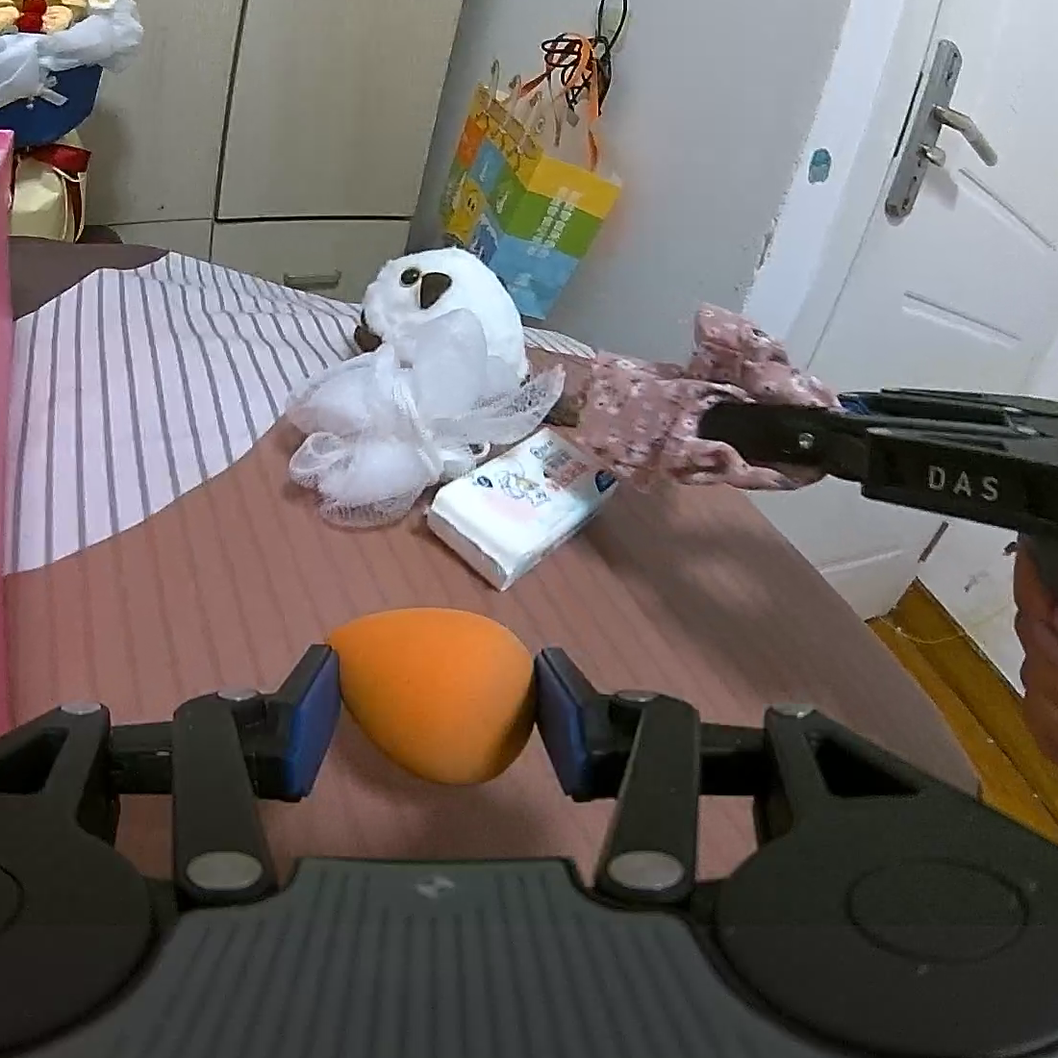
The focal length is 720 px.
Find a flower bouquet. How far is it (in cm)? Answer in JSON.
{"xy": [35, 25], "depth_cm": 46.8}
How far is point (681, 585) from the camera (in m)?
0.285
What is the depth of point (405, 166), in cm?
105.4
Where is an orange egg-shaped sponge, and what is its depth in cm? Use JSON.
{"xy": [435, 685], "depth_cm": 13.4}
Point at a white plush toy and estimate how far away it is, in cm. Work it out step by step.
Location: (414, 289)
Edge pixels: (367, 291), (521, 319)
Apparent size = sqrt((521 - 367)**2 + (319 - 291)**2) = 157 px
Actual size ~ 7.6 cm
Depth = focal length * actual size / apparent size = 720 * 7.6 / 157 = 34.9 cm
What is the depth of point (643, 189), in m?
0.712
